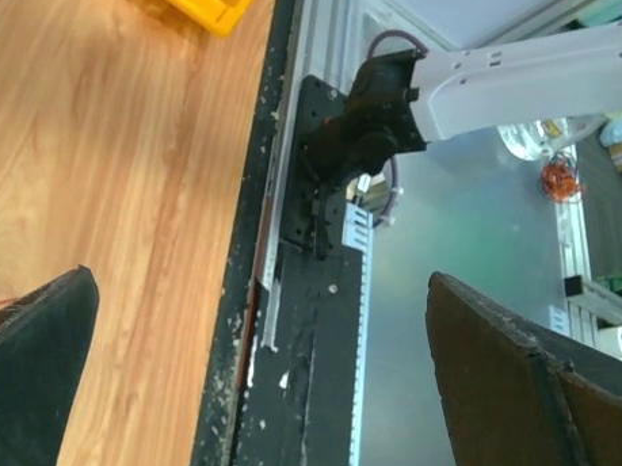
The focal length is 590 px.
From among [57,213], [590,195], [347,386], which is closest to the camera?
[57,213]

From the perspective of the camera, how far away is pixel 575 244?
93.7cm

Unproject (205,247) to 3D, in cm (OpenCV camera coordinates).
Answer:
(-9.2, 1.2, 50.2)

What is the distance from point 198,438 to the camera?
0.452 metres

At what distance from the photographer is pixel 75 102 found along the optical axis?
18.02 inches

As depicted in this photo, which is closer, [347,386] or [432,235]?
[347,386]

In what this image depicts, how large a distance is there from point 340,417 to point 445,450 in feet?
0.483

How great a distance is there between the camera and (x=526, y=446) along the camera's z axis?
97 millimetres

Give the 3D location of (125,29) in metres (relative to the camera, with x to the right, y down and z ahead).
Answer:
(-0.167, -0.184, 0.509)

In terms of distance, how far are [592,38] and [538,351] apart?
0.399m

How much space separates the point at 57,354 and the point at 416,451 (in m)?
0.533

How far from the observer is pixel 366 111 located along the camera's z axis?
0.501 m

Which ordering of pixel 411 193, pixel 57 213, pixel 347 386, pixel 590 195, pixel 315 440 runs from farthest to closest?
pixel 590 195, pixel 411 193, pixel 347 386, pixel 315 440, pixel 57 213

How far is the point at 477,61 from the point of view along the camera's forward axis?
0.469 m

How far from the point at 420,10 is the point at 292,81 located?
0.293m

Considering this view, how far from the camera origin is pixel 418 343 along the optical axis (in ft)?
2.086

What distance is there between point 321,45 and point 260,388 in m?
0.398

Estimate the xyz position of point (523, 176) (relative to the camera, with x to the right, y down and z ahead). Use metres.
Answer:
(0.313, -0.084, 0.893)

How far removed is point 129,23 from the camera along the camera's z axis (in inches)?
20.22

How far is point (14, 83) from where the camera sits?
0.428m

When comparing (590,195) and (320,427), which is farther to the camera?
(590,195)

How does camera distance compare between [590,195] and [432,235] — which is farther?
[590,195]

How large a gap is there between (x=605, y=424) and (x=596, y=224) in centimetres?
316.5
